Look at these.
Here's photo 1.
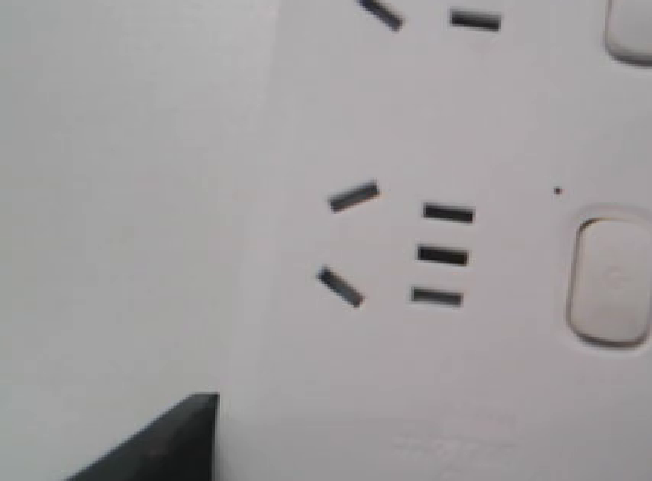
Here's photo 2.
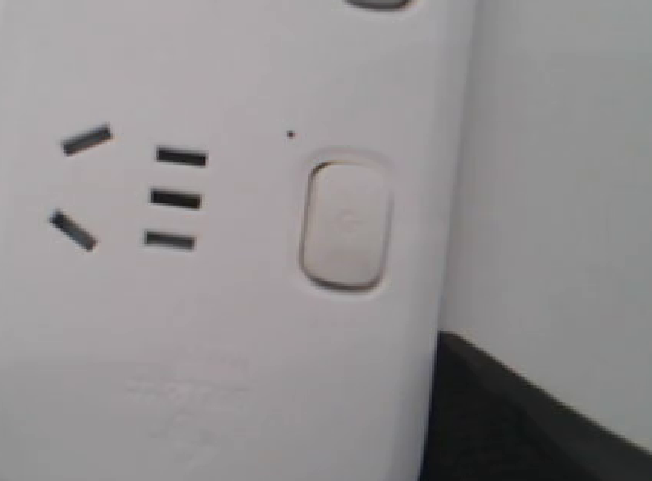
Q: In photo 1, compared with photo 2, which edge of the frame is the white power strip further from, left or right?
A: left
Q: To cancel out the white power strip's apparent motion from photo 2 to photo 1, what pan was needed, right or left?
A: right
